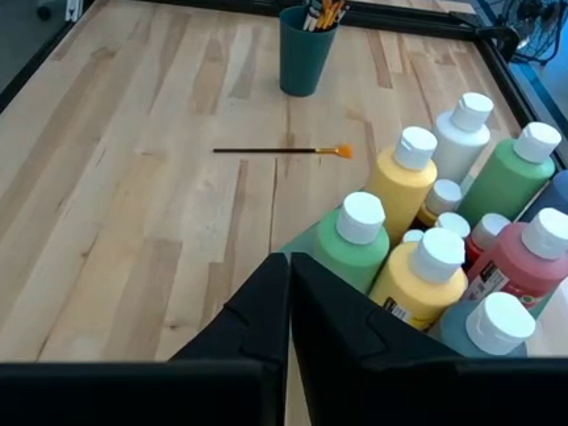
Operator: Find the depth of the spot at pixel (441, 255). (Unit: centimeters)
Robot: Around 25.4 cm.
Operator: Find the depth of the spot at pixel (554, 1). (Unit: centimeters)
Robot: Around 243.3 cm.
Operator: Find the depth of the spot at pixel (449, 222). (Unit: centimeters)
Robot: Around 36.3 cm.
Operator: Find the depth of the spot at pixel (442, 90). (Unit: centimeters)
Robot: Around 69.6 cm.
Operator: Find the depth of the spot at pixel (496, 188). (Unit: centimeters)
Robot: Around 37.8 cm.
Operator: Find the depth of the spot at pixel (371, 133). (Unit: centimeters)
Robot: Around 59.6 cm.
